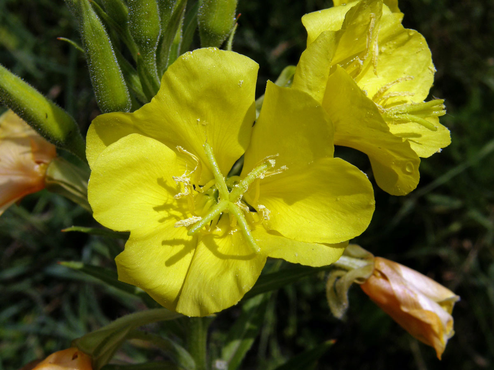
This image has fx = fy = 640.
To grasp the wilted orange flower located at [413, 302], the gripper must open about 1.1 cm.
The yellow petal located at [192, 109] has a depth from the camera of 10.6 cm.
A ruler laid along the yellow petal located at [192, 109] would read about 2.9 cm.
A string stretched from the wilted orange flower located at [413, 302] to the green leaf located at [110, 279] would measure 6.0 cm.
